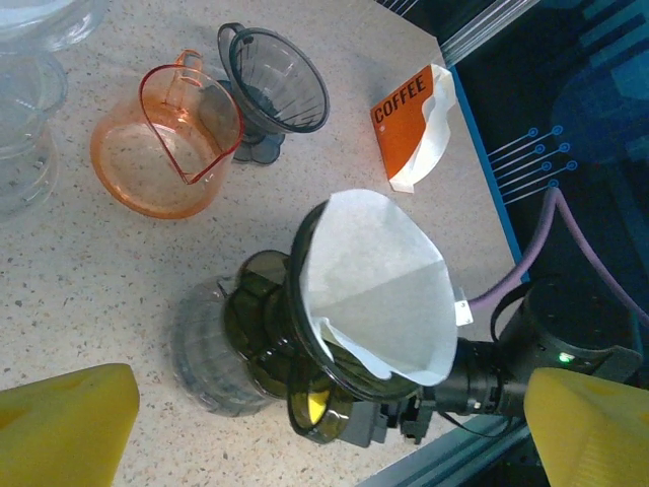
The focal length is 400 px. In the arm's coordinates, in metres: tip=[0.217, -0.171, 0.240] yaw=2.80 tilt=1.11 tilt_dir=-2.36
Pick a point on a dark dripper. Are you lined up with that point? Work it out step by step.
Dark dripper: pixel (296, 316)
Spot straight below the gripper: (99, 418)
Offset right in the picture ≈ 0.024 m
Offset up in the picture ≈ 0.033 m
Picture right, in the arm's axes = (cos(yaw), sin(yaw)) = (cos(2.80), sin(2.80)) = (-0.942, 0.335)
Picture up, in the arm's axes = (-sin(yaw), cos(yaw)) = (-0.335, -0.942)
Move = offset right * picture right + offset up * picture up = 0.024 * (-0.942, 0.335) + 0.033 * (-0.335, -0.942) = (-0.034, -0.023) m
Target = tip + move = (0.217, -0.171) + (-0.034, -0.023) = (0.183, -0.194) m
Length of the move = sqrt((-0.034)^2 + (-0.023)^2) = 0.041 m
Lined up (within 0.02 m)? 0.041 >= 0.02, so no
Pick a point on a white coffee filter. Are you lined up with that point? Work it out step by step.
White coffee filter: pixel (375, 285)
Spot straight below the gripper: (99, 418)
Offset right in the picture ≈ 0.100 m
Offset up in the picture ≈ 0.073 m
Picture right, in the arm's axes = (cos(yaw), sin(yaw)) = (cos(2.80), sin(2.80)) = (-0.942, 0.335)
Picture up, in the arm's axes = (-sin(yaw), cos(yaw)) = (-0.335, -0.942)
Move = offset right * picture right + offset up * picture up = 0.100 * (-0.942, 0.335) + 0.073 * (-0.335, -0.942) = (-0.119, -0.035) m
Target = tip + move = (0.217, -0.171) + (-0.119, -0.035) = (0.098, -0.206) m
Length of the move = sqrt((-0.119)^2 + (-0.035)^2) = 0.124 m
Lined up (within 0.02 m)? 0.124 >= 0.02, so no
